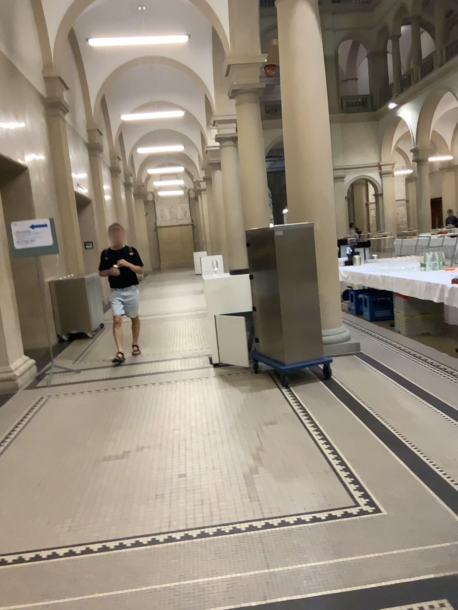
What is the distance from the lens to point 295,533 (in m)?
2.38

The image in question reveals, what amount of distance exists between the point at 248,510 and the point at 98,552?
0.76m

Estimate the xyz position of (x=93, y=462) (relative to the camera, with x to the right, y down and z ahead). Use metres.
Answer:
(-0.92, 1.07, 3.38)

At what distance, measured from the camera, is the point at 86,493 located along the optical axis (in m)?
2.96

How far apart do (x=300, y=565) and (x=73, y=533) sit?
3.81 feet

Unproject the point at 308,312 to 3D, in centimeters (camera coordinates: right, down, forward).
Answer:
(73, 8, 475)

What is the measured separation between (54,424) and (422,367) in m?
3.36

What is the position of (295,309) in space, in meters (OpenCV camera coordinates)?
(0.62, 0.06, 4.74)

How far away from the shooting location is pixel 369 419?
3688 millimetres

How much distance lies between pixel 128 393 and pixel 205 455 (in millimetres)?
1776

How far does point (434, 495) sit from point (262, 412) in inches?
66.3

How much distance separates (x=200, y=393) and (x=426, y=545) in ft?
9.14

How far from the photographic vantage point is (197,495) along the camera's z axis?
2811 mm

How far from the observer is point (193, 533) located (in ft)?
8.02

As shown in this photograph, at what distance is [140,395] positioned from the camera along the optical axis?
4809 mm

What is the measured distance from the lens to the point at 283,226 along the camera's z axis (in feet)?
15.3

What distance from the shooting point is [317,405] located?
411 centimetres

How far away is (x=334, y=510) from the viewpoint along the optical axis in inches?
100
